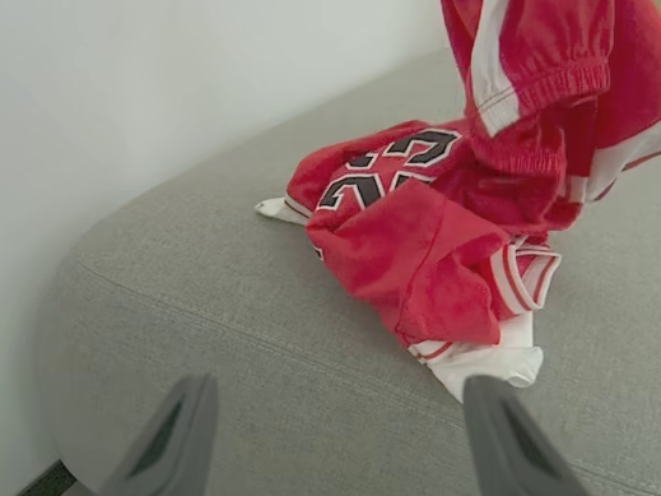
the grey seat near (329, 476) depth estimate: 41.1 cm
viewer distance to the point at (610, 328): 43.0 cm
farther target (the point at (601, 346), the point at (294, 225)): the point at (294, 225)
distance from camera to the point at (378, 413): 39.6 cm
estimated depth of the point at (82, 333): 48.4 cm
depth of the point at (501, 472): 8.5 cm
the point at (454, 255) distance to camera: 37.9 cm
